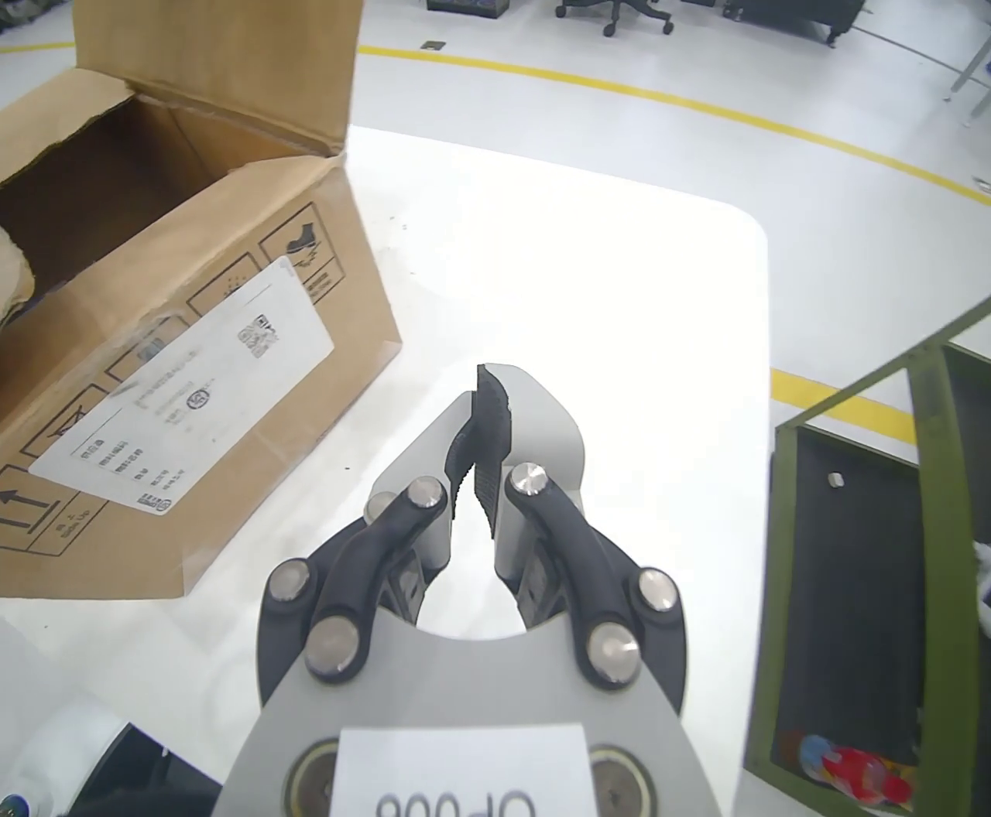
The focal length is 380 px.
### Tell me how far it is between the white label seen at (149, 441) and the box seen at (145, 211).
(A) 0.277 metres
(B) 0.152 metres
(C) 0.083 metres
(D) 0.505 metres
(A) 0.277 metres

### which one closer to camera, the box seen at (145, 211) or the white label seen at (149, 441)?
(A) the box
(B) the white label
(B) the white label

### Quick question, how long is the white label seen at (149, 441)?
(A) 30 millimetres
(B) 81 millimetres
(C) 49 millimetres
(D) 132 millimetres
(D) 132 millimetres

